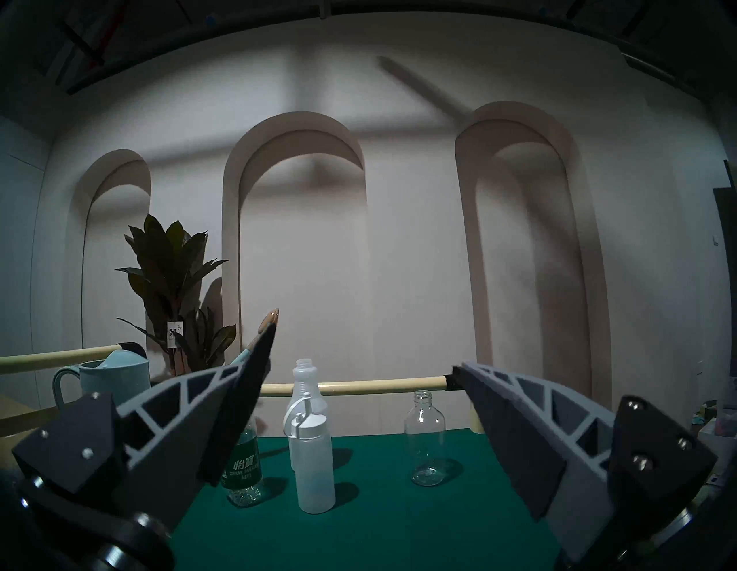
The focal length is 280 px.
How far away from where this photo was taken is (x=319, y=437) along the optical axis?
0.351 m

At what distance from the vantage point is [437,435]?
1.288ft

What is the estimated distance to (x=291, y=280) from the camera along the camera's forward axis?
164.0 centimetres

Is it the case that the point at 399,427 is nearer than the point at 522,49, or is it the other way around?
the point at 399,427

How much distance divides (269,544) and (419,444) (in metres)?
0.235

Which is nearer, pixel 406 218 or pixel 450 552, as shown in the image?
pixel 450 552

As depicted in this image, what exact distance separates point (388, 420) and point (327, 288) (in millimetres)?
781

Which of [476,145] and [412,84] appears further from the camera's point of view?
[476,145]

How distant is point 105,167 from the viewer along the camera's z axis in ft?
5.433

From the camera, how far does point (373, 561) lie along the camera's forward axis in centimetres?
25.0

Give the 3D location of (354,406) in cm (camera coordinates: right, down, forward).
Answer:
(-5.1, 64.3, 147.3)

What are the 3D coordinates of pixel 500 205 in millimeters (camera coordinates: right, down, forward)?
(825, -486, 1635)

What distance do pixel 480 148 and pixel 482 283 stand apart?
854 mm

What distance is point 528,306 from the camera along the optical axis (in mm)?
1575

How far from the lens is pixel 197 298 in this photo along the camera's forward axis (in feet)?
4.736

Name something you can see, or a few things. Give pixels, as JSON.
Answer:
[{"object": "clear glass bottle", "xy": [428, 439]}]

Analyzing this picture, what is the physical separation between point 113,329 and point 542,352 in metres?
2.716

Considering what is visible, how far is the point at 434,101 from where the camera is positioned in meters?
1.511
